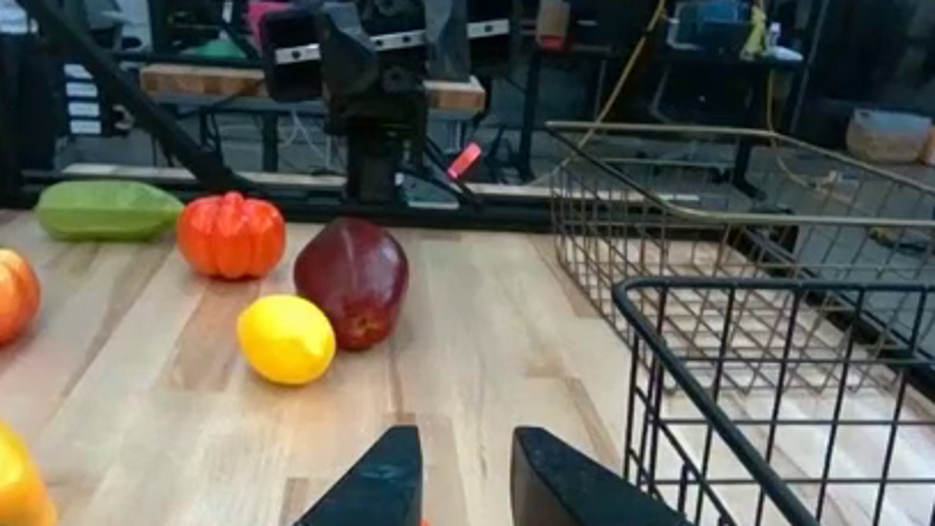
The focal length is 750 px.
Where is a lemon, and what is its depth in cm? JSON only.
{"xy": [286, 331], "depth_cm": 42.6}
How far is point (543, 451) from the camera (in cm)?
9.6
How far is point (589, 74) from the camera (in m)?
4.202
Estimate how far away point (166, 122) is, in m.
0.698
